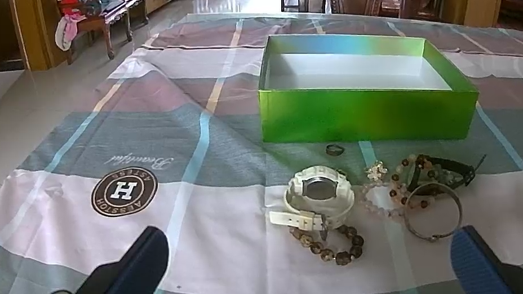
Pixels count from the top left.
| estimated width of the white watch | 6.5 centimeters. |
